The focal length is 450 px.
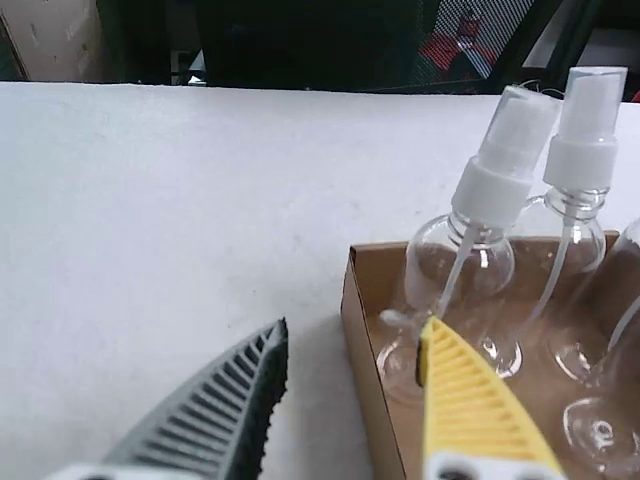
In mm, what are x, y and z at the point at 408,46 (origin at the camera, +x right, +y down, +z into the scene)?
(115, -254, 592)

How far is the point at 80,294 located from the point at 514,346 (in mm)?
247

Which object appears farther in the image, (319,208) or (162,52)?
(162,52)

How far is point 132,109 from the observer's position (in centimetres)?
40.8

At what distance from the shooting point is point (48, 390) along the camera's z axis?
8.86 inches

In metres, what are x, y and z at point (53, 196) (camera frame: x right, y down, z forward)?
(-0.189, -0.031, 0.320)

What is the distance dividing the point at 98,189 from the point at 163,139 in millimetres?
75

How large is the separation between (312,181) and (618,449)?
0.248 meters

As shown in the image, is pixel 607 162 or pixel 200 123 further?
pixel 200 123

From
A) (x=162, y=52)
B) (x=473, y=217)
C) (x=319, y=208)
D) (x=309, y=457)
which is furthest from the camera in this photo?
(x=162, y=52)

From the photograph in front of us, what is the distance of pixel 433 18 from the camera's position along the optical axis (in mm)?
569

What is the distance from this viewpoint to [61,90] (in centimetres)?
42.3

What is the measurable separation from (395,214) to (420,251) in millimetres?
149

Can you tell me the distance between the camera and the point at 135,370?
23.5 centimetres

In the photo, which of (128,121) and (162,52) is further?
(162,52)

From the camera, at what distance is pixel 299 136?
393 mm

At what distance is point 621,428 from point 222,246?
0.242 m

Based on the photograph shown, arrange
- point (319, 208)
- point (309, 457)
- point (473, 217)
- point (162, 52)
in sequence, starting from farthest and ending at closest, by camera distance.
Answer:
point (162, 52)
point (319, 208)
point (309, 457)
point (473, 217)

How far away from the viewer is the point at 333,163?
36.7 centimetres

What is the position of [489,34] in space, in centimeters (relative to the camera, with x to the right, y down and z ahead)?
(21.8, -26.6, 58.5)

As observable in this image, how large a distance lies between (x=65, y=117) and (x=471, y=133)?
357 mm

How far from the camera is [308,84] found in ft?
2.073

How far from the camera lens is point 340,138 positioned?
393mm
